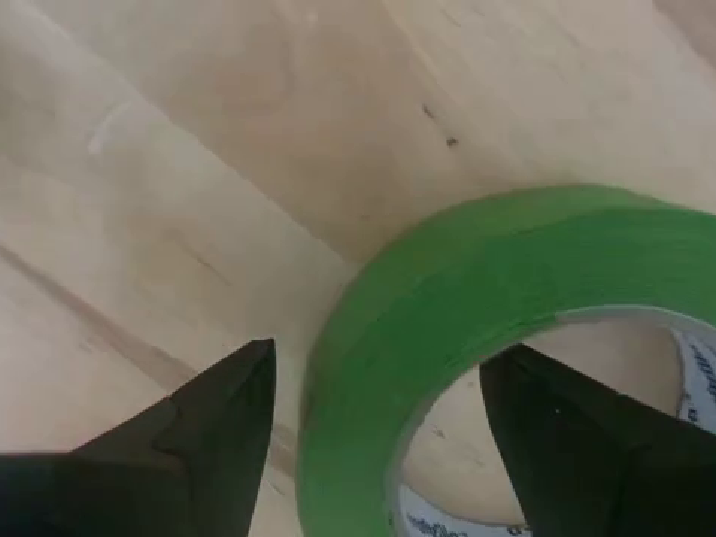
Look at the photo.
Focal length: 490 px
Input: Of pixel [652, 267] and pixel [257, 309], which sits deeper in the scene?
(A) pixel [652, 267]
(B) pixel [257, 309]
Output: (B)
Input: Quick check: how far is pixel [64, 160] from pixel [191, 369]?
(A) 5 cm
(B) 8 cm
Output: (A)
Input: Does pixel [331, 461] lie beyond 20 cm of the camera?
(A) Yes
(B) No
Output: (B)
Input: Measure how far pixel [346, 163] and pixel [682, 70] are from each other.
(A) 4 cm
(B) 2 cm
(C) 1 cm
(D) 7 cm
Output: (D)
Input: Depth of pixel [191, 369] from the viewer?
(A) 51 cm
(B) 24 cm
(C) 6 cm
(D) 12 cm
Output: (D)
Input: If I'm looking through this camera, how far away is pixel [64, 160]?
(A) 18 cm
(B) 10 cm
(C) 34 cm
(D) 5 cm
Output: (B)
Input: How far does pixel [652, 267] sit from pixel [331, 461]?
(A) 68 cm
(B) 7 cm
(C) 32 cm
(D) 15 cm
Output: (B)
